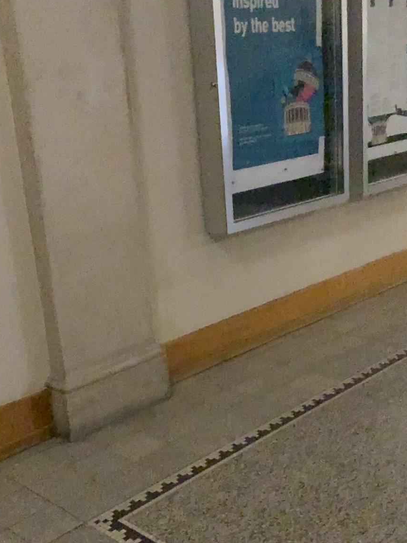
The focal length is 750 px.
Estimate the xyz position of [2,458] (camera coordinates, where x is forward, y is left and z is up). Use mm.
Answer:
(3173, 860, -798)

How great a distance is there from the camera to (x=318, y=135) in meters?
4.42

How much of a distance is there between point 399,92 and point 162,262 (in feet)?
7.33

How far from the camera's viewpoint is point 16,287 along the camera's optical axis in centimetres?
319

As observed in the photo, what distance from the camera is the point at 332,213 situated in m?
4.69

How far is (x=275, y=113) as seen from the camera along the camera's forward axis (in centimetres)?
413

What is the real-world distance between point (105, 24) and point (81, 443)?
71.0 inches

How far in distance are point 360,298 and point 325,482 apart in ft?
7.46

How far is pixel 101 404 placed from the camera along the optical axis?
3.41 metres

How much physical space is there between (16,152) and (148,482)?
144cm

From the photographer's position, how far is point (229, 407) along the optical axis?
11.5 ft

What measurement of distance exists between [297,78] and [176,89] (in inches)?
33.3

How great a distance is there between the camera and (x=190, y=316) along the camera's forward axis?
3968 mm

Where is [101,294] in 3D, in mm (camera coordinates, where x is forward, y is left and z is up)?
(3379, 458, -105)

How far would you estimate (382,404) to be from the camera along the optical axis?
342 centimetres

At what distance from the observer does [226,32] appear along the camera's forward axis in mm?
3822

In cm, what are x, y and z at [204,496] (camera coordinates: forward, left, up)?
(277, -1, -84)
